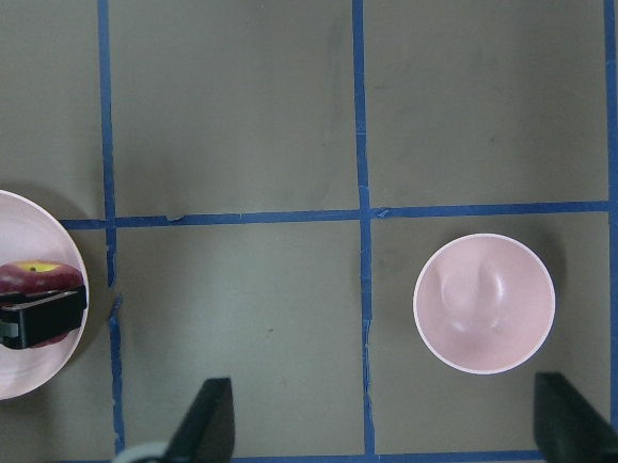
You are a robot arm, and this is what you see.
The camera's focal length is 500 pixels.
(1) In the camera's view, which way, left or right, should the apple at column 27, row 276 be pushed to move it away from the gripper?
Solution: Left.
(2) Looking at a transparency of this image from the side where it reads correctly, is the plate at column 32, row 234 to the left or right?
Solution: Left.
